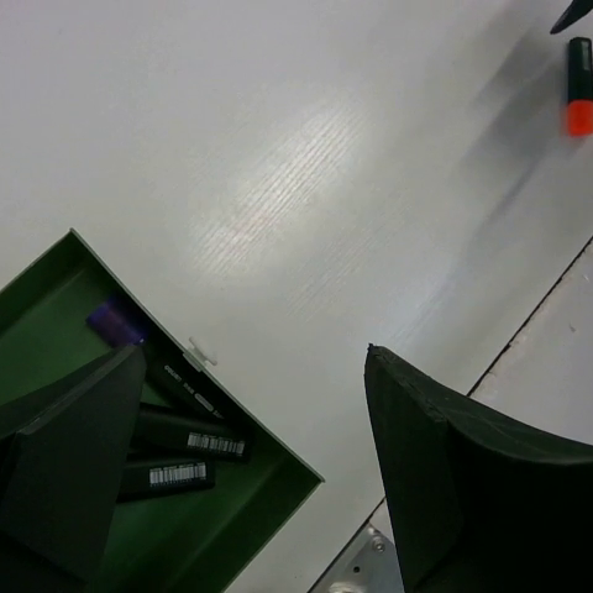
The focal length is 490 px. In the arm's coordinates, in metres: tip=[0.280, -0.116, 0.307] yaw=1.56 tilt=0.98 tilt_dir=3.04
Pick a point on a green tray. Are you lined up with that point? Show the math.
Green tray: at (185, 542)
Going straight down, the gripper lands at: (223, 351)
Gap right in the picture ~ -0.027 m
Gap up in the picture ~ -0.114 m
Picture right, in the arm's axes = (cos(yaw), sin(yaw)) = (cos(1.56), sin(1.56)) = (0.011, 1.000)
Picture up, in the arm's axes = (-sin(yaw), cos(yaw)) = (-1.000, 0.011)
Move = gap right * picture right + gap up * picture up = -0.027 * (0.011, 1.000) + (-0.114) * (-1.000, 0.011) = (0.114, -0.028) m
Target = tip + move = (0.280, -0.116) + (0.114, -0.028) = (0.394, -0.144) m
Length of the move = sqrt(0.114**2 + (-0.028)**2) = 0.117 m
Lined up (within 0.02 m)? 0.117 >= 0.02, so no
